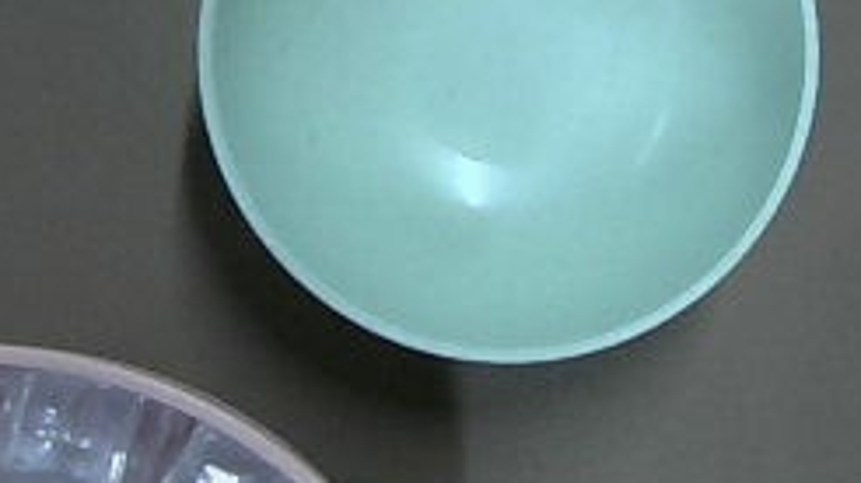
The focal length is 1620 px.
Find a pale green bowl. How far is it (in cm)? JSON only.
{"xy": [512, 26], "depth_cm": 39.7}
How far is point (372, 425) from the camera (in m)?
0.404
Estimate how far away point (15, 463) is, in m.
0.315
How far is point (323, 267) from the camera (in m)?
0.352
